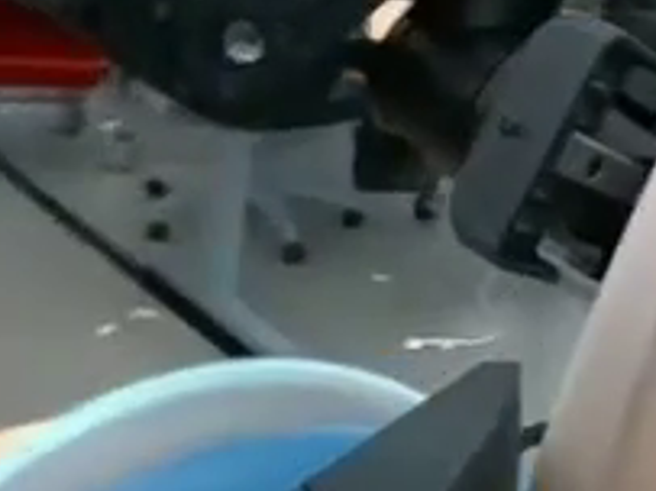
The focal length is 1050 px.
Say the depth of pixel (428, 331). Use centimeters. Pixel (428, 331) sits about 283.6 cm away.
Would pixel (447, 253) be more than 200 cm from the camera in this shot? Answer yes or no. Yes
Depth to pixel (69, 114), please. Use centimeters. Close to 404.0 cm.
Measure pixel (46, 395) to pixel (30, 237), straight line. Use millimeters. I'd say 846 mm.
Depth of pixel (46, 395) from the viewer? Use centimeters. Looks like 240.2 cm.
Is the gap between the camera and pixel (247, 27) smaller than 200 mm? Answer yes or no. No
